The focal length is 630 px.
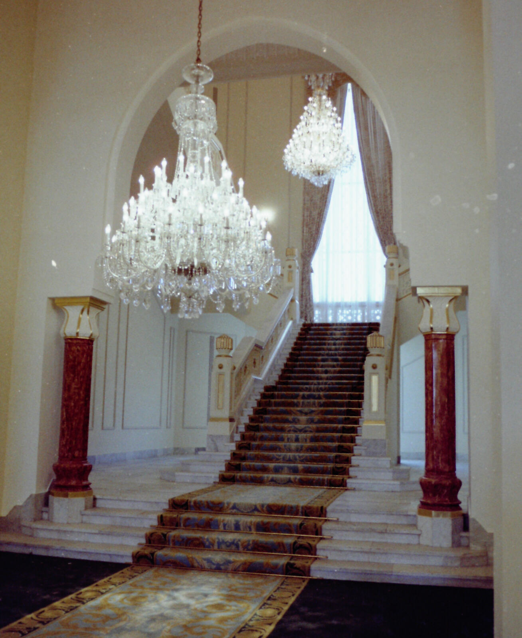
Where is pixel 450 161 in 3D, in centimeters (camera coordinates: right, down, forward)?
(160, -133, 530)

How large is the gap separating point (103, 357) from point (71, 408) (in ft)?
14.3

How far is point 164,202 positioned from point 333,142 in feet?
21.5

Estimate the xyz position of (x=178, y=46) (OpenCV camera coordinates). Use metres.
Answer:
(-0.79, -2.60, 6.01)

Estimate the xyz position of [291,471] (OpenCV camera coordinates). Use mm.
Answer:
(369, 1816, 7508)

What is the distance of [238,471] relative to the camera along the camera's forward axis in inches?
306

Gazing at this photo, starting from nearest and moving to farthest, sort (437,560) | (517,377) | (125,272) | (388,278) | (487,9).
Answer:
(517,377) → (487,9) → (437,560) → (125,272) → (388,278)

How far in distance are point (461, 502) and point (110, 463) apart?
5.97m

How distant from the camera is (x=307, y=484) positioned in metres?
7.09

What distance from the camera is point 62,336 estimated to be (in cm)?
620

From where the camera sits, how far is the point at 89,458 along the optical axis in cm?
989

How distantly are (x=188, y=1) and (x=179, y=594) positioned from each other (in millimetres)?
5232

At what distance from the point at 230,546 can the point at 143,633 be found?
1789 mm

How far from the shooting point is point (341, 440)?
27.4ft

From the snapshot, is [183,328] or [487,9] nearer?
[487,9]

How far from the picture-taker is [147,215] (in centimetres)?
594

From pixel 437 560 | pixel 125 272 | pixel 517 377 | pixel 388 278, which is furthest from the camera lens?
pixel 388 278

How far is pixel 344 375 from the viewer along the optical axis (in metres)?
10.5

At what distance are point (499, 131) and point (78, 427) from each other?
16.4ft

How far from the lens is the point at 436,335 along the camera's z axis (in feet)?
17.6

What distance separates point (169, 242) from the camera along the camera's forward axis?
18.6 feet

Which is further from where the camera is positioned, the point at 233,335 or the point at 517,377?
the point at 233,335

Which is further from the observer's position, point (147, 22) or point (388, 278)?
point (388, 278)
